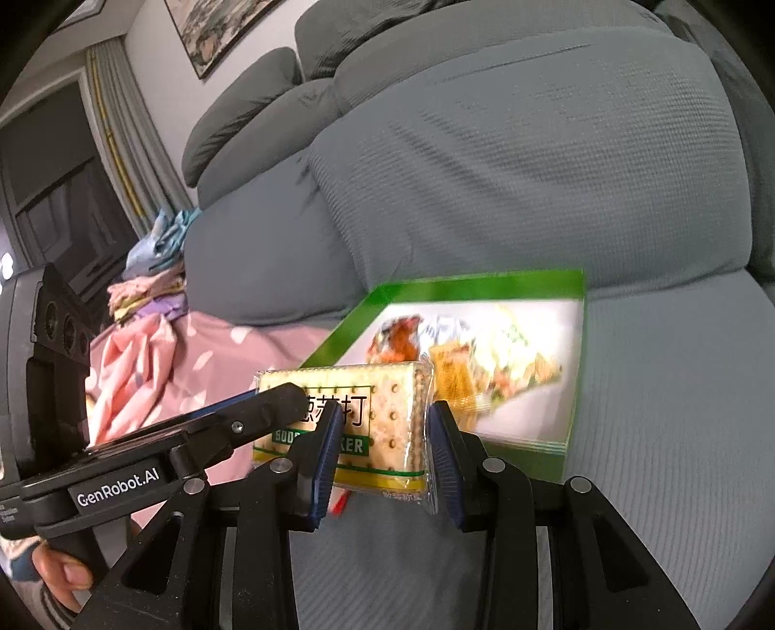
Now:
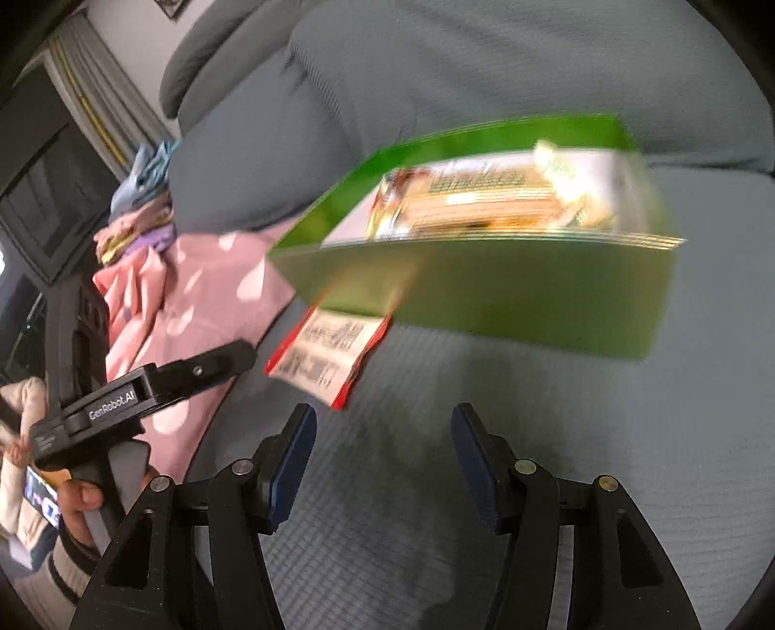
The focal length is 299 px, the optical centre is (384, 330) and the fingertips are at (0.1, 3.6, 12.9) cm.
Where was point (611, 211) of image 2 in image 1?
[562, 367]
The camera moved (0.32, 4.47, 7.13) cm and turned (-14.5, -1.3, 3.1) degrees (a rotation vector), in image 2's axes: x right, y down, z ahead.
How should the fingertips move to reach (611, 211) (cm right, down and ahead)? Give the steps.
In image 1: (562, 367)
Lens distortion: too large to triangulate
Depth ≈ 14.6 cm
Right of the camera ≈ 15.3 cm
Down from the camera ≈ -8.0 cm
From the fingertips = (right, down, depth) - fingertips = (15.3, -8.0, 14.6) - (0.1, 3.6, 12.9) = (15.2, -11.6, 1.7) cm
Between the fingers? no
